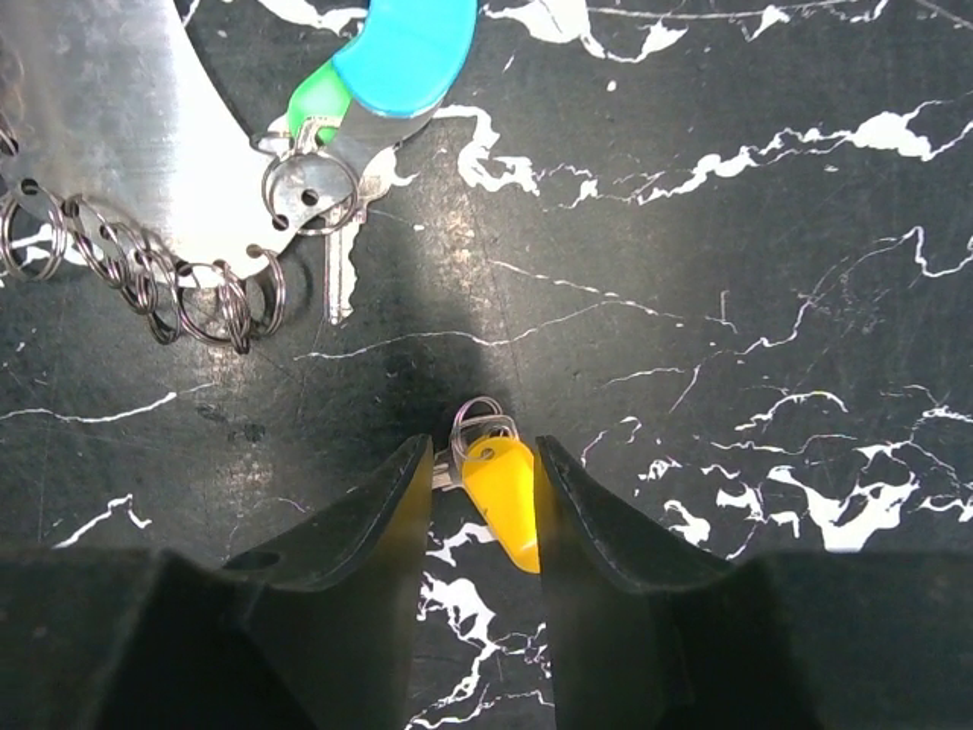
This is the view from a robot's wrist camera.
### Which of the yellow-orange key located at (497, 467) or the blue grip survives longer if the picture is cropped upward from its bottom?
The blue grip

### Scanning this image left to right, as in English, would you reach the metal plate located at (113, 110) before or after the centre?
Before

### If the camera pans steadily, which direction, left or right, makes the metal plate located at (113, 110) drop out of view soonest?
Right

